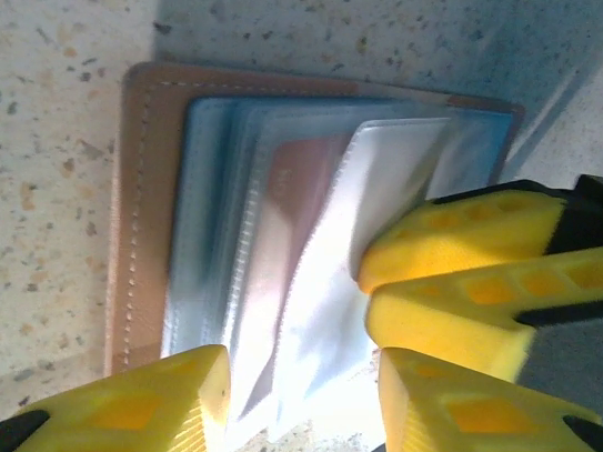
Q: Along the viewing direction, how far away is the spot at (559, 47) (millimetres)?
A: Roughly 179 millimetres.
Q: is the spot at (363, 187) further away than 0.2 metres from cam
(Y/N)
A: N
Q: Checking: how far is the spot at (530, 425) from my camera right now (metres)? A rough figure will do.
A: 0.06 metres, roughly.
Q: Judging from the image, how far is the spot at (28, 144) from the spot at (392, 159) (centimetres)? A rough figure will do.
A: ~9 centimetres
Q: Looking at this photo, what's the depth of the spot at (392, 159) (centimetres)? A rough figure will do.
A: Estimated at 12 centimetres.
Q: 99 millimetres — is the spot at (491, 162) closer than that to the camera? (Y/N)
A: N
